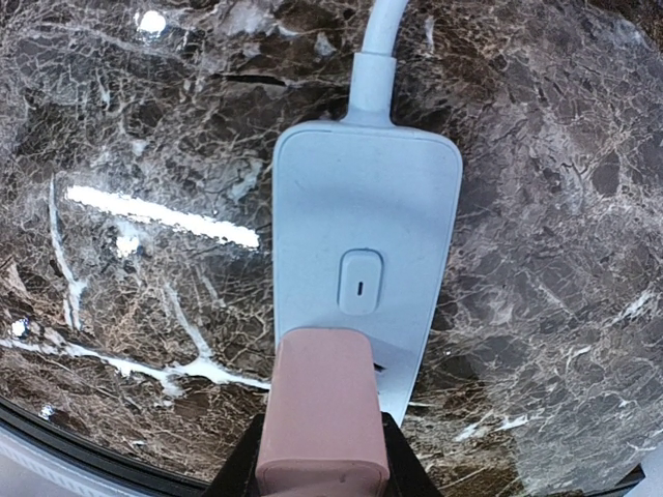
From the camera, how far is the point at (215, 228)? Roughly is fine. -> The point at (215, 228) sits about 113 mm away.
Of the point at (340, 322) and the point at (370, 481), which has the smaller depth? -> The closer one is the point at (370, 481).
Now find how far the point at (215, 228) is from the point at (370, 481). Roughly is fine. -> Looks like 87 mm.
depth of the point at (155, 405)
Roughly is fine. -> Looks like 154 mm.
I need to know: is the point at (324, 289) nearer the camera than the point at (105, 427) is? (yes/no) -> Yes
